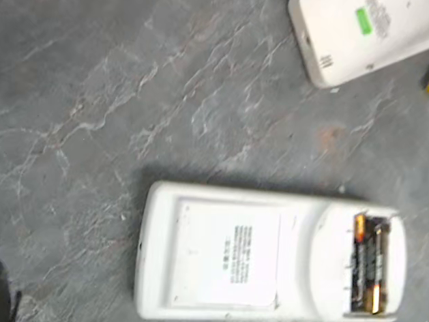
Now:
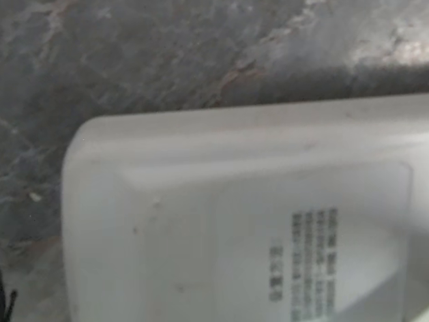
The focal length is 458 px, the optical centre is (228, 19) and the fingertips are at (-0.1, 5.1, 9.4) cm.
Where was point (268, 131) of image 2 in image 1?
[229, 189]
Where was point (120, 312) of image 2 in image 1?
[162, 262]
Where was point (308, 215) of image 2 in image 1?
[241, 228]
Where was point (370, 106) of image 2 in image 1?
[265, 190]
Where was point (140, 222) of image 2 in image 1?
[179, 217]
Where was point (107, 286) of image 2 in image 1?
[159, 248]
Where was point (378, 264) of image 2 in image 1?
[267, 260]
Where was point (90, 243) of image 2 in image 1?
[156, 226]
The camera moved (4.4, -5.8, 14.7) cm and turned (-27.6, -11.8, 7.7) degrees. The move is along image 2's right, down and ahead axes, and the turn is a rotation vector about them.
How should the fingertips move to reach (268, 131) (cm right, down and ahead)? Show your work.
Match in image 1: (229, 189)
Lens distortion: small, but non-square pixels can throw off triangulation
Depth ≈ 8.5 cm
Right of the camera ≈ 0.7 cm
Down from the camera ≈ 1.9 cm
From the fingertips = (right, down, depth) − fingertips = (0.7, 1.9, 8.5) − (-0.1, 5.1, 9.4) = (0.8, -3.2, -0.9) cm
Would closing now pinch that exact spot? no
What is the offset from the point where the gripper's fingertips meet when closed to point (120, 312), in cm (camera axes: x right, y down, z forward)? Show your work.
Match in image 1: (162, 262)
Lens distortion: small
Without the rotation = (162, 262) rotated by (27.6, 11.8, -7.7) degrees = (276, 21)
Disparity in y = 21 − 312 = -291 px
Pixels from centre = 21 − 19 = 2 px
Depth = (focal length × move down − pixels from centre × move ahead) / disparity = (458 × (-5.8) − 2 × 14.7) / (-291) = (-2656.4 − 29.4) / (-291) = -2685.8 / (-291) = 9.2 cm
Right of the camera ≈ -2.2 cm
Down from the camera ≈ 5.5 cm
From the fingertips = (right, down, depth) − fingertips = (-2.2, 5.5, 9.2) − (-0.1, 5.1, 9.4) = (-2.1, 0.4, -0.2) cm
Would closing now pinch that exact spot? maybe
